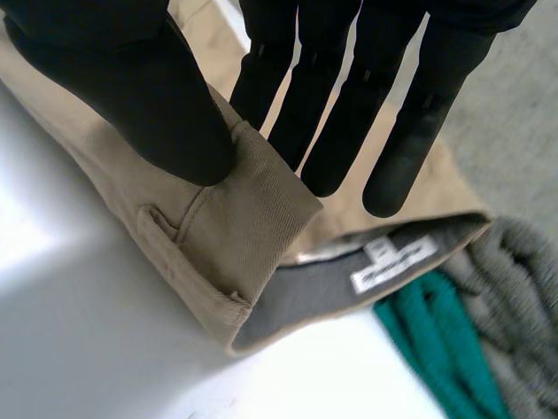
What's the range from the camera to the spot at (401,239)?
Approx. 11.7 inches
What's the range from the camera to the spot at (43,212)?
Approx. 6.6 inches
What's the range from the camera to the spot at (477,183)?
Approx. 24.3 inches
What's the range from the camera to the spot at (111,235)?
Approx. 7.3 inches
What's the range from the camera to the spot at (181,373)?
Approx. 6.5 inches
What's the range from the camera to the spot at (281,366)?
Approx. 8.2 inches
